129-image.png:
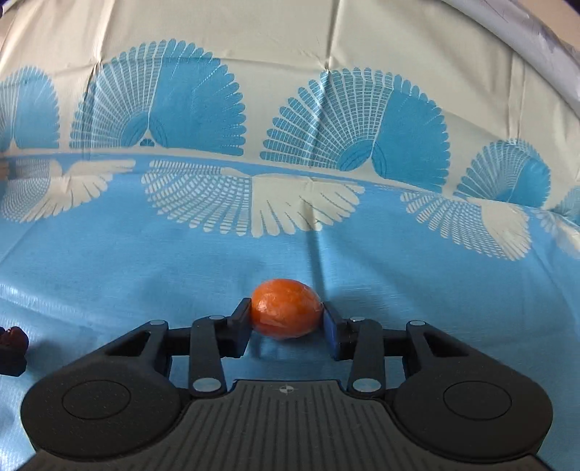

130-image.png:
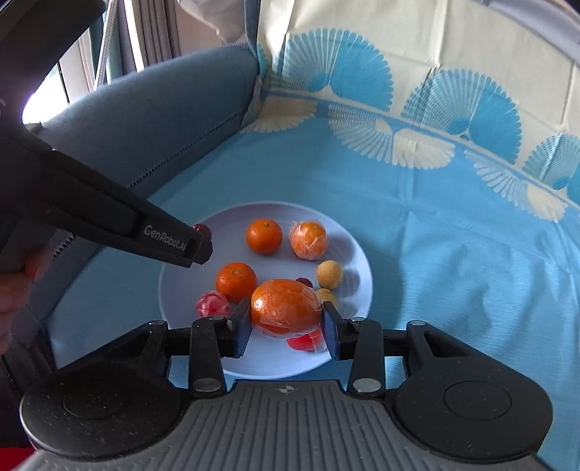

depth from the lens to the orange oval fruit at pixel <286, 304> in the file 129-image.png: 0.122 meters
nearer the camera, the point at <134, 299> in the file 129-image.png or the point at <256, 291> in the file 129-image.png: The point at <256, 291> in the file 129-image.png
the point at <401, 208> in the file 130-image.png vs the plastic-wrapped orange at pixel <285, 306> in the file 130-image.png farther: The point at <401, 208> in the file 130-image.png
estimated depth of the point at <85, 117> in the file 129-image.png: 0.268 meters
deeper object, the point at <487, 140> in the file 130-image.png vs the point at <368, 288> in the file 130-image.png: The point at <487, 140> in the file 130-image.png
